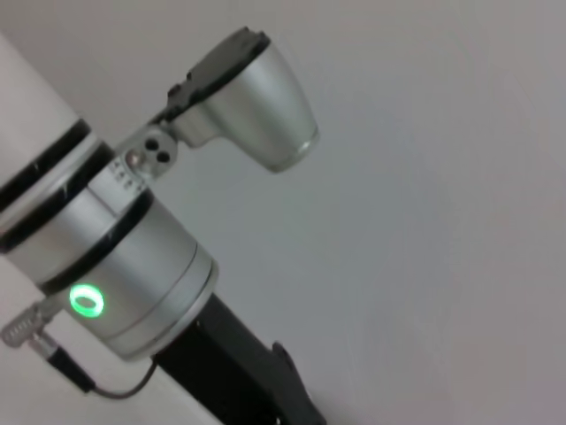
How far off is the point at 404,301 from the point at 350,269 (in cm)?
5.7

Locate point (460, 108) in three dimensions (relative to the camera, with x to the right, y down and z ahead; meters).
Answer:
(0.142, -0.087, 0.448)

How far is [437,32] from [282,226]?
22.3cm

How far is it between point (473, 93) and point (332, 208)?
15.7 cm

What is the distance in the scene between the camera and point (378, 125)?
476mm

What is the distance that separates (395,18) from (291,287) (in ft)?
0.87

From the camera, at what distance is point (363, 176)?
0.49m

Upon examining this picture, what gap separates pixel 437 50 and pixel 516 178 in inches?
4.87

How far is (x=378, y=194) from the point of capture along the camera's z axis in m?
0.48

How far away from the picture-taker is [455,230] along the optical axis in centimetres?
45.9

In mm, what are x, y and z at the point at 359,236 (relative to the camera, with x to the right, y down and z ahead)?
(66, 21, 497)

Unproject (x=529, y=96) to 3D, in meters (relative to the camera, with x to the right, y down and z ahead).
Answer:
(0.191, -0.093, 0.430)

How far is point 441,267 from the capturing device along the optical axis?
465 mm

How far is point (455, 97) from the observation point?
44.8 centimetres

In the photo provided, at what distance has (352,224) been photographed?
49.9 centimetres

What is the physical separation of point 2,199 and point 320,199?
0.34 metres

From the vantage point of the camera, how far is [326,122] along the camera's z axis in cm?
49.6

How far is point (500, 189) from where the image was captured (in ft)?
1.47
